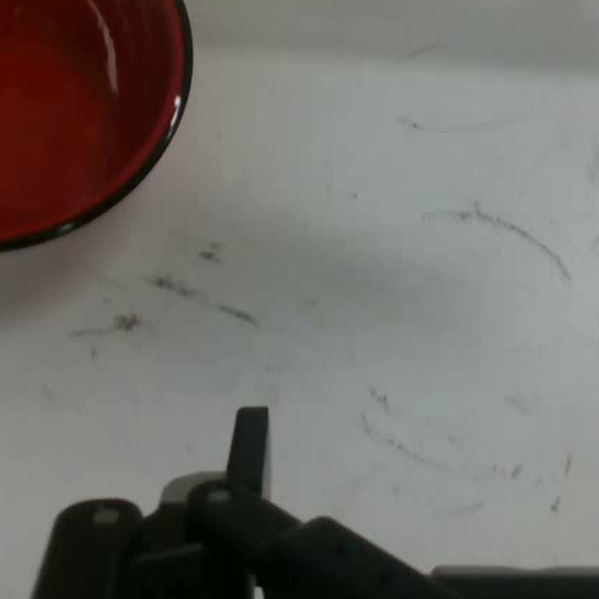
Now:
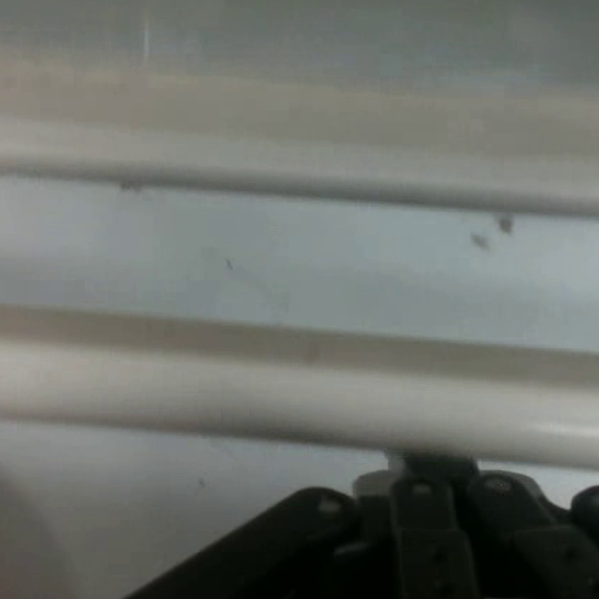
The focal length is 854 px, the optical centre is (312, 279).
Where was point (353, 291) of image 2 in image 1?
out of view
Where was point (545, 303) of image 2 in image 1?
out of view
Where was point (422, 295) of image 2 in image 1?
out of view
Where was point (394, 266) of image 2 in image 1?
out of view
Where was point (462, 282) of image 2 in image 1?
out of view
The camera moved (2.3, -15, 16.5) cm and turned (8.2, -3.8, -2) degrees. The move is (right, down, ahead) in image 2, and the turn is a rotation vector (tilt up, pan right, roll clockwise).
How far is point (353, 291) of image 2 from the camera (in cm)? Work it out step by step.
In image 1: out of view, so can't triangulate
Estimated depth ≈ 27.8 cm
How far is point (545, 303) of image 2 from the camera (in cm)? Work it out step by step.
In image 1: out of view, so can't triangulate
Estimated depth ≈ 27.8 cm
